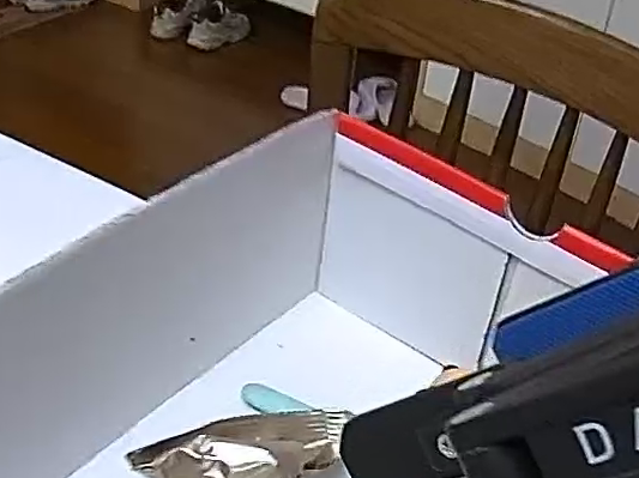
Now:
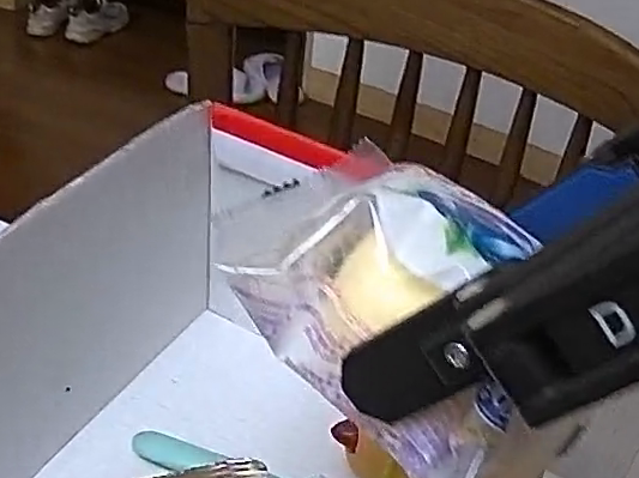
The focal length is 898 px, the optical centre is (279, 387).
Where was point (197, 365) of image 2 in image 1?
[301, 336]
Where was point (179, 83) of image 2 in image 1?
[294, 97]
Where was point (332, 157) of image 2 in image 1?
[443, 171]
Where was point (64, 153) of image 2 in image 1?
[176, 154]
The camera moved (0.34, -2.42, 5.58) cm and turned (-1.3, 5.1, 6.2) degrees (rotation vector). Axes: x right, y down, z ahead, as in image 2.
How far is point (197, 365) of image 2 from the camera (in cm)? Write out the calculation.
Match in image 1: (301, 336)
Lens distortion: small
Without the rotation = (301, 336) rotated by (1.3, -5.1, -6.2) degrees = (214, 318)
Disparity in y = 318 − 365 = -47 px
Pixels from centre = 318 − 387 = -69 px
Depth = (focal length × move down − pixels from centre × move ahead) ÷ disparity = (898 × (-2.42) − (-69) × 5.58) ÷ (-47) = (-2173.16 − (-385.02)) ÷ (-47) = -1788.14 ÷ (-47) = 38.0 cm
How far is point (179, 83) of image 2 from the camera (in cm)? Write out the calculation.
Match in image 1: (294, 97)
Lens distortion: too large to triangulate
Depth ≈ 204.2 cm
